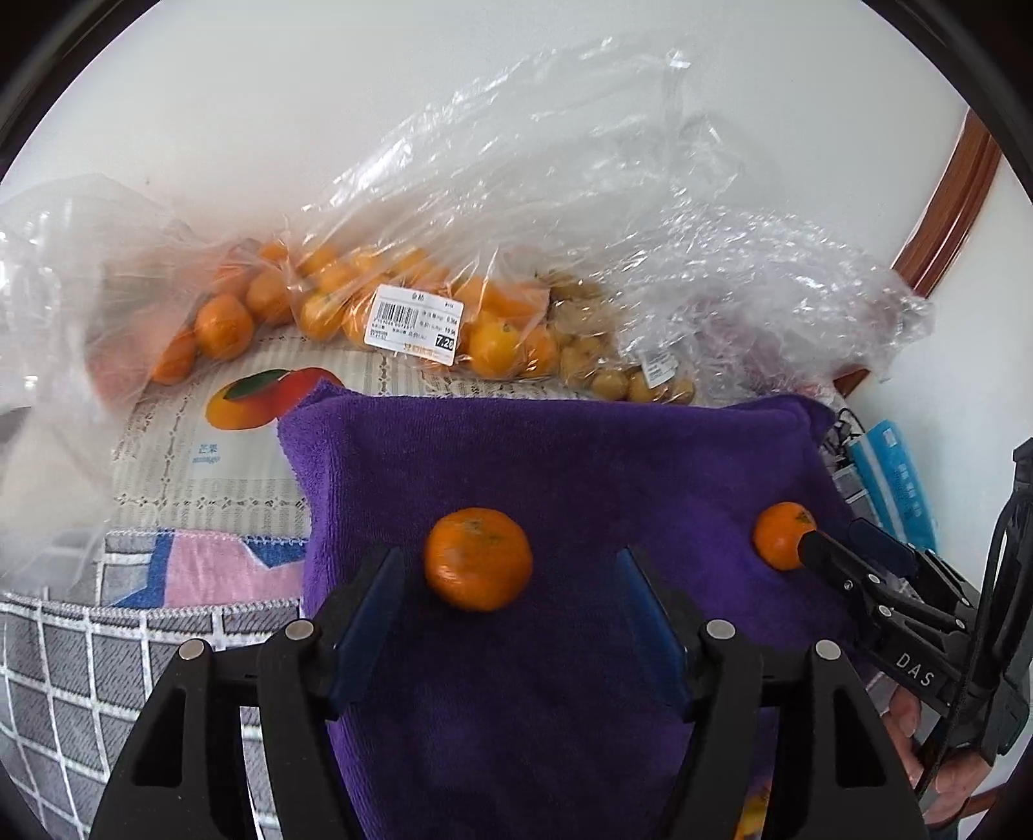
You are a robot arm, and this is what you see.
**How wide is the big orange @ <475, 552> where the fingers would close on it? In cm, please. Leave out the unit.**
4.1

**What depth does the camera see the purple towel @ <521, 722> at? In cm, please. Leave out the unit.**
13.3

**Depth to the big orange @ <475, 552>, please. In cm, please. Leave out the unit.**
14.1

